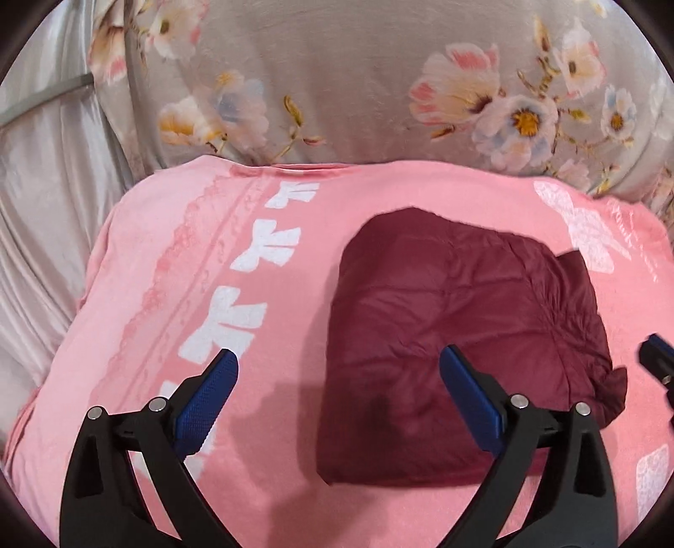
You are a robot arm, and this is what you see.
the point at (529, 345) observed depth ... 0.140 meters.
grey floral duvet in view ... Yes.
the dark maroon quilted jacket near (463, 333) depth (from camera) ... 0.163 meters.
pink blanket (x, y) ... (177, 261)
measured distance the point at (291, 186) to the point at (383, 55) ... 0.311 meters.
